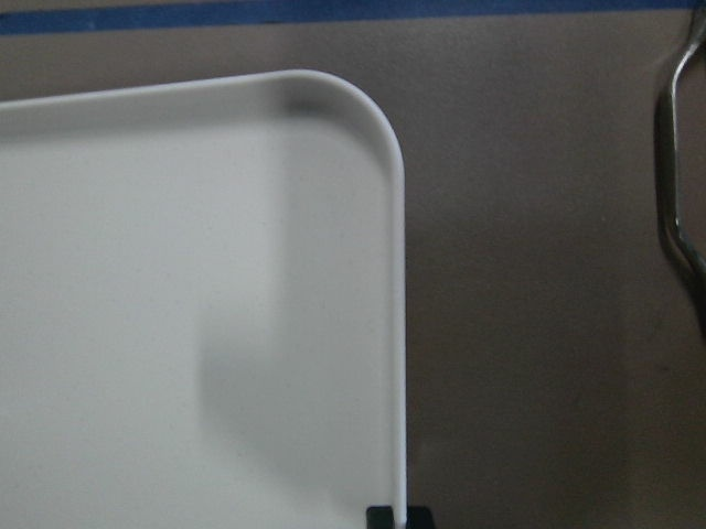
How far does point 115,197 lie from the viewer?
0.204 meters

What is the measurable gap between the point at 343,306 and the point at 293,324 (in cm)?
2.0

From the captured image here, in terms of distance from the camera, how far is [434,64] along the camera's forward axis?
0.646 ft

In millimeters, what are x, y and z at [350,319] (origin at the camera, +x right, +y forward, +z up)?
(-2, 192, -21)

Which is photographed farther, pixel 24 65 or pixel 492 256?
pixel 24 65

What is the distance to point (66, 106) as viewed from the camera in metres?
0.202

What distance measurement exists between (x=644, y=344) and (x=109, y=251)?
0.207m

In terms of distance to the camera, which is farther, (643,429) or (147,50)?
(147,50)

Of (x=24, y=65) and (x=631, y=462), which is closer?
(x=631, y=462)

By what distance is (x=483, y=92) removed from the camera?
7.67 inches

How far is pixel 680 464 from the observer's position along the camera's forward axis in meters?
0.184

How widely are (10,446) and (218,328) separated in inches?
3.97

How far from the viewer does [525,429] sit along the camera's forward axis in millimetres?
190

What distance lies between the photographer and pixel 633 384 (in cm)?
18.7

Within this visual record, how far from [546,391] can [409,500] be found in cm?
6.6

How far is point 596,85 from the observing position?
7.50 inches

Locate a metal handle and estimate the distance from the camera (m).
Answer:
(675, 187), 0.185 m

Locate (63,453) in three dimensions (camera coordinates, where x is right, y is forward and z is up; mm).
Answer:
(-116, 203, -76)
